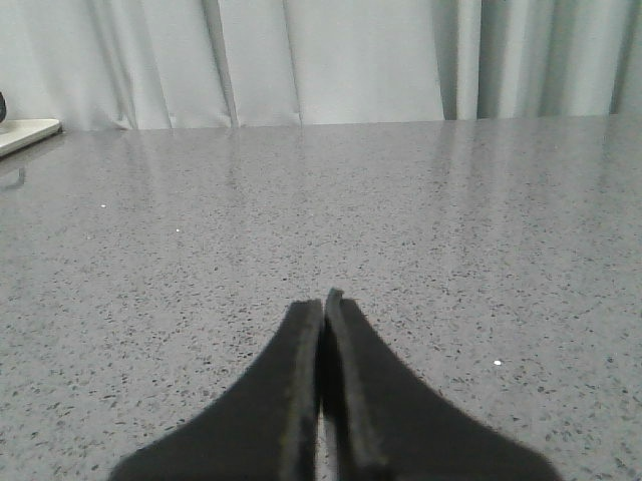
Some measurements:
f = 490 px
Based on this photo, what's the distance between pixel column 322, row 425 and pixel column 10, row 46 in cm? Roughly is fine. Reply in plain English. Just about 71 cm.
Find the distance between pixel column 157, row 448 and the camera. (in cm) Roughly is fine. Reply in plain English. Maybe 6 cm.
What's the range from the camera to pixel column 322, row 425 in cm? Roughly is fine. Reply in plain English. Around 21 cm.
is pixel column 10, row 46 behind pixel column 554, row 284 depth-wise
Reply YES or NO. YES.
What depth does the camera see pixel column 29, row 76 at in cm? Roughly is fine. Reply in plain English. Maybe 69 cm.
